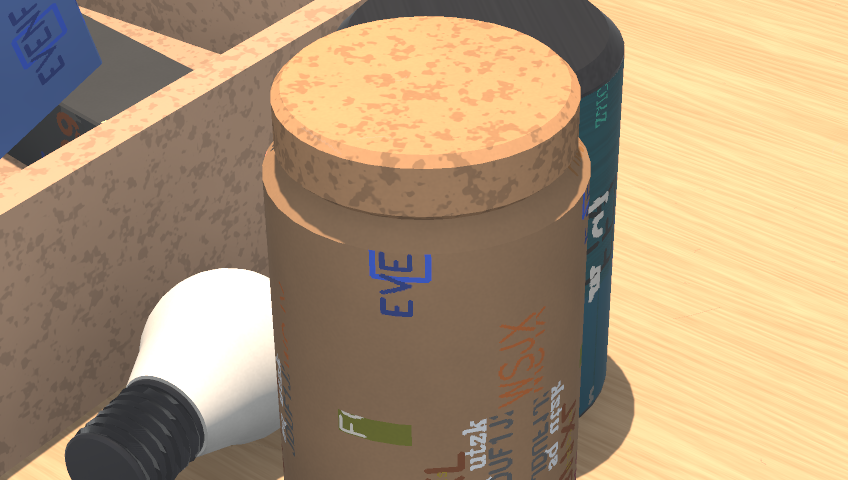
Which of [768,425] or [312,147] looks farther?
[768,425]

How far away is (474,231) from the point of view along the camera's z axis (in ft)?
1.143

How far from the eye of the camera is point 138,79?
0.574 meters

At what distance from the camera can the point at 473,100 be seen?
0.357 m

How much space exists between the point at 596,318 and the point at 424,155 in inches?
5.53

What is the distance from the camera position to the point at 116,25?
68.6 centimetres

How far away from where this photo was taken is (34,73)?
0.491 meters

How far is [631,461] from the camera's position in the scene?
470mm

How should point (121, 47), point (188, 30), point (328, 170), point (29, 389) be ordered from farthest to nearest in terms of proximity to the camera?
1. point (188, 30)
2. point (121, 47)
3. point (29, 389)
4. point (328, 170)

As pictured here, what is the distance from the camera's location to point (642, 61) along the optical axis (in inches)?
26.07

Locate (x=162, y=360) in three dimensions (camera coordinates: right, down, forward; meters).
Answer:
(-0.067, 0.031, 0.446)

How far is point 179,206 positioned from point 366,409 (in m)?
0.143

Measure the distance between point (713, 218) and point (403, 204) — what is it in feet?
0.809

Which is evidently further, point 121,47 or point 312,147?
point 121,47

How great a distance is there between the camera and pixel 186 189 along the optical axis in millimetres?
495

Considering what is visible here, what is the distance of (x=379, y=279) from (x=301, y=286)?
2.1 cm

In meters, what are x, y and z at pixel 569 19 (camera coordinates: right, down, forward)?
(0.037, -0.056, 0.445)
